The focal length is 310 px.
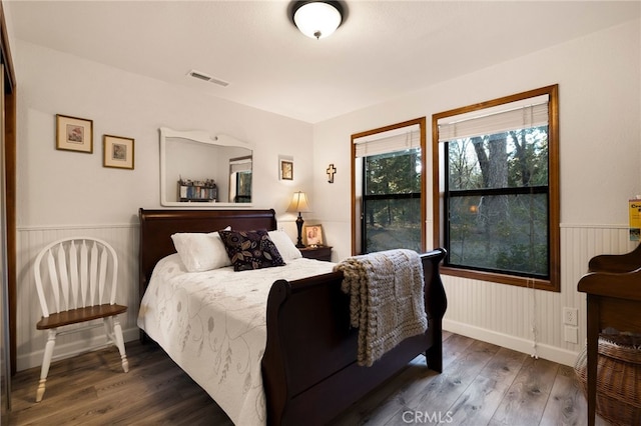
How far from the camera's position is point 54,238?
7.84 ft

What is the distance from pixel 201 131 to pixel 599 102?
3.38 metres

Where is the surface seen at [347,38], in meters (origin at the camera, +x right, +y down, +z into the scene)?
(0.19, -1.27, 2.22)

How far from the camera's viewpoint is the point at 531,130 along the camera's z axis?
8.60 ft

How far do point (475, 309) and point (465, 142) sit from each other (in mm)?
1596

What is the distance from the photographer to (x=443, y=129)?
9.88 feet

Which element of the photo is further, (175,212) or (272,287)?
(175,212)

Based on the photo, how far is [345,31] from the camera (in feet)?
7.03

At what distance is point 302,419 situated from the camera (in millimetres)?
1322

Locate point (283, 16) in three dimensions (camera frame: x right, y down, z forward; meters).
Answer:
(-0.24, -1.28, 1.99)

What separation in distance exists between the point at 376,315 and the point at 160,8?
2.24 m

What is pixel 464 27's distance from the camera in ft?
6.91

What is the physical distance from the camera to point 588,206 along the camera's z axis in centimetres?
224

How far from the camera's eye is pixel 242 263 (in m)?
2.50

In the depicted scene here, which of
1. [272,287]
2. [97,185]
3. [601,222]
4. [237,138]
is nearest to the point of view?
[272,287]

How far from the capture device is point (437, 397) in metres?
1.91

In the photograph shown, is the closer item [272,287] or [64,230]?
[272,287]

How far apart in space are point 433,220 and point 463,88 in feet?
4.19

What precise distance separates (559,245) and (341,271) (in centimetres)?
194

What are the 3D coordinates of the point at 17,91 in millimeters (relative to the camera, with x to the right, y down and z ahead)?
(-2233, -897, 2252)

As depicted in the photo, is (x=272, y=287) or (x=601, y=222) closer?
(x=272, y=287)

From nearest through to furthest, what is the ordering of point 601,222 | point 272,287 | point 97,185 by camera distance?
point 272,287 < point 601,222 < point 97,185

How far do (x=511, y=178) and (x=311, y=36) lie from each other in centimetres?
208
